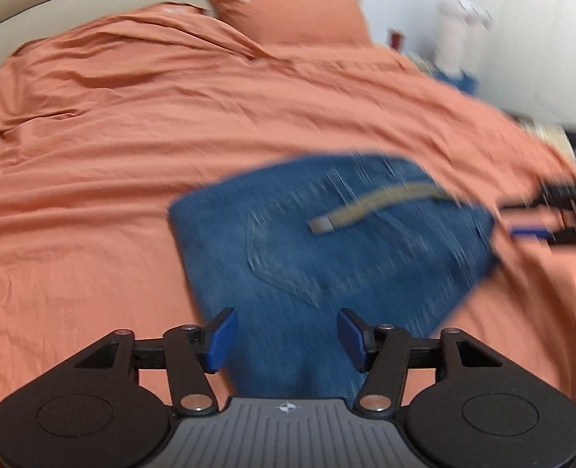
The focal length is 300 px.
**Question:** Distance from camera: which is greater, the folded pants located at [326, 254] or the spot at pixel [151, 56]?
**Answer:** Of the pair the folded pants located at [326, 254] and the spot at pixel [151, 56], the one farther out is the spot at pixel [151, 56].

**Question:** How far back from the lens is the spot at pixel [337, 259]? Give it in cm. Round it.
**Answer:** Looking through the camera, the spot at pixel [337, 259] is about 26 centimetres away.

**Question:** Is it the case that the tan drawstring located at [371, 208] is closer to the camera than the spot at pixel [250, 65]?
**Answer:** yes

